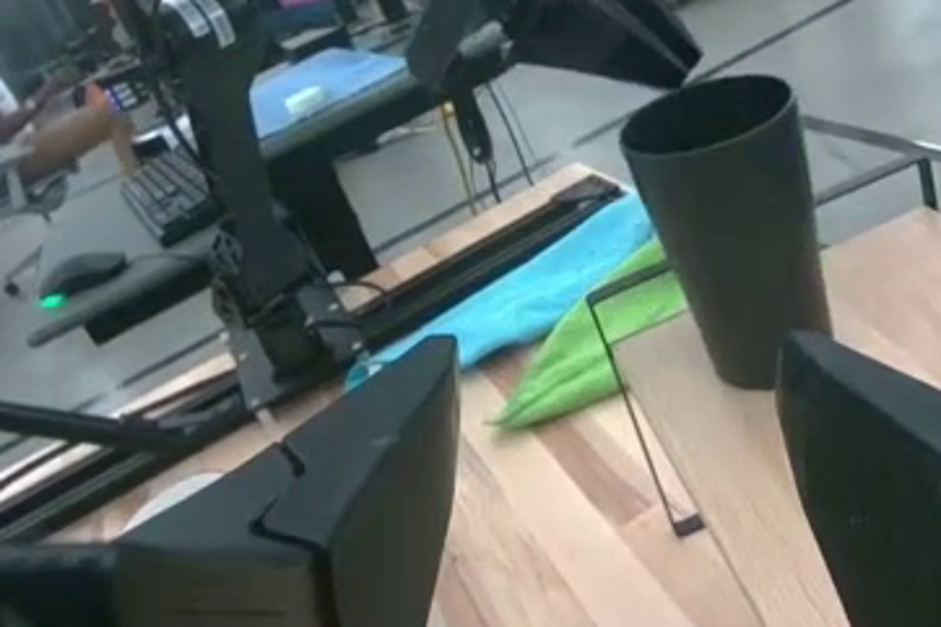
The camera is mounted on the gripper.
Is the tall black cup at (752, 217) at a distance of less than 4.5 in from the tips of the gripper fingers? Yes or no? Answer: no
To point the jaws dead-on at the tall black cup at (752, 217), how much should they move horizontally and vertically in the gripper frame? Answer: 3.1 in to the right, then 2.6 in down
